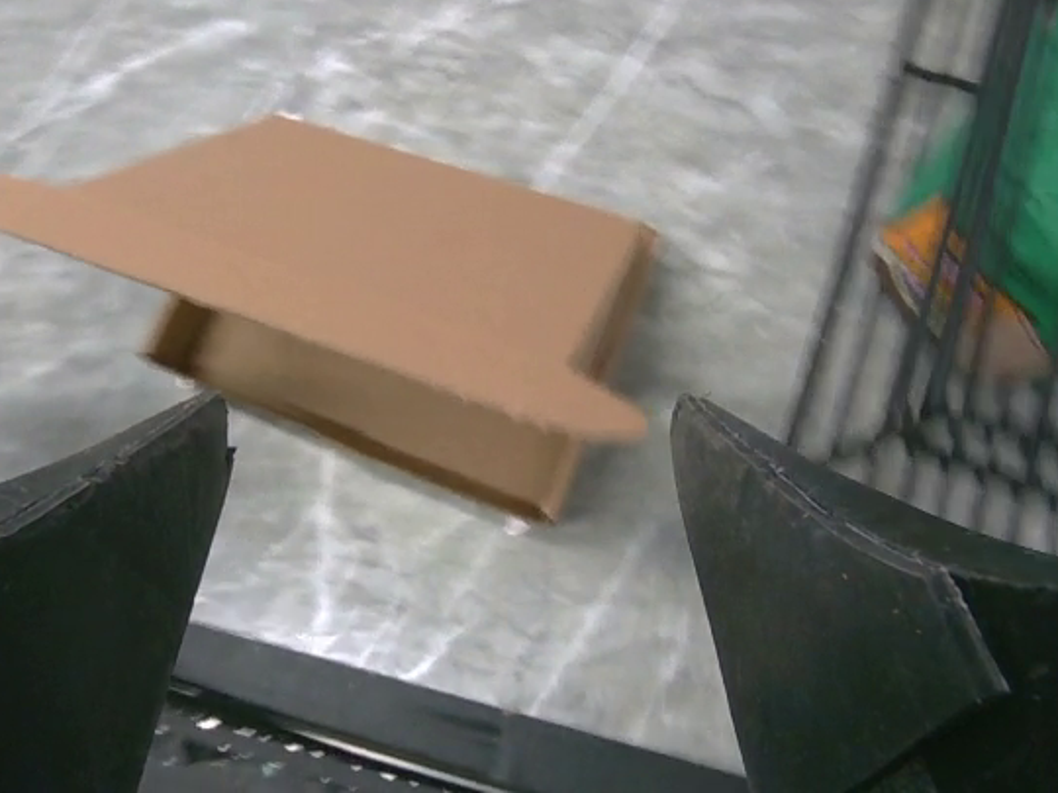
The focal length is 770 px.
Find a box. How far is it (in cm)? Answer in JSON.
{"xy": [428, 312], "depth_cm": 24.6}
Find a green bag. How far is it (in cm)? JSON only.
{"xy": [1041, 196], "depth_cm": 21.8}
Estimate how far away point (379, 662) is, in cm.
32.1
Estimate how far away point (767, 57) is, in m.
0.39
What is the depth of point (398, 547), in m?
0.34
